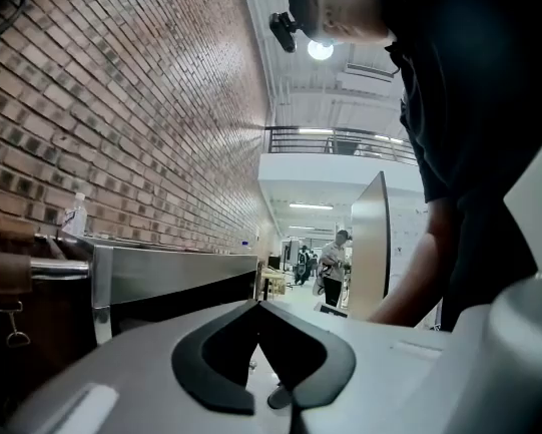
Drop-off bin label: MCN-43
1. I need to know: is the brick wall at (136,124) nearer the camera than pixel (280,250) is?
Yes.
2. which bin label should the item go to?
MCN-43
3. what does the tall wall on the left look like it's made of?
Brick
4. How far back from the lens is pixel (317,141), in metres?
3.26 metres.
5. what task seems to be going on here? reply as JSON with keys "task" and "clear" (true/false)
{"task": "someone stands at a light-coloured work surface with an arm reaching down, exact task not clear", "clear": false}
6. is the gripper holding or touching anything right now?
I can't see anything clearly held between the black gripper fingers.
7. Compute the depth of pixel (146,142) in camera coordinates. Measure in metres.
0.57 metres.
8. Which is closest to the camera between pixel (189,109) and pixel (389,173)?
Pixel (189,109).
